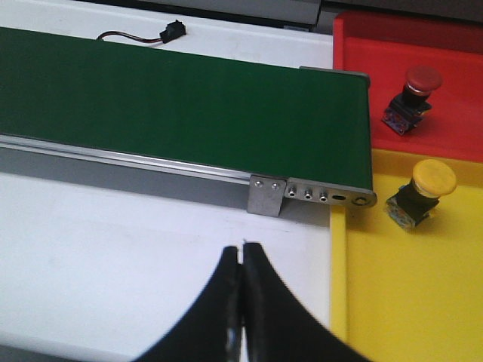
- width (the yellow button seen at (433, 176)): 1.4 inches
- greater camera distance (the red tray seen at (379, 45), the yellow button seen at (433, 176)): the red tray
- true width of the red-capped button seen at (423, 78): 1.4 inches
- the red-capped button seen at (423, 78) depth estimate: 15.7 inches
